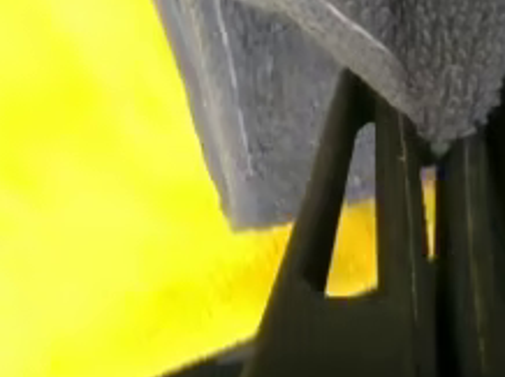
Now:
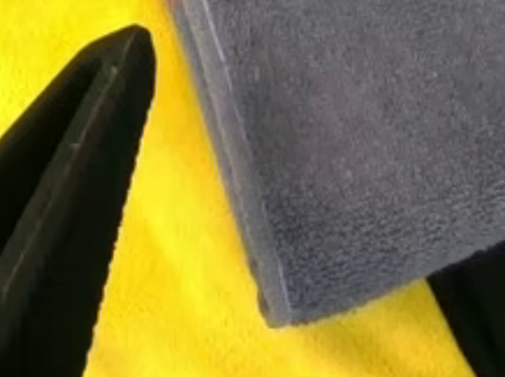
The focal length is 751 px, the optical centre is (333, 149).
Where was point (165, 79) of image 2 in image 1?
out of view
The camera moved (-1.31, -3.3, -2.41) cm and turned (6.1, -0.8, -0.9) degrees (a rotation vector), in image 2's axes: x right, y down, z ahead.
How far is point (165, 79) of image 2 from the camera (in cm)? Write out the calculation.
In image 1: out of view, so can't triangulate
Depth ~ 20.2 cm
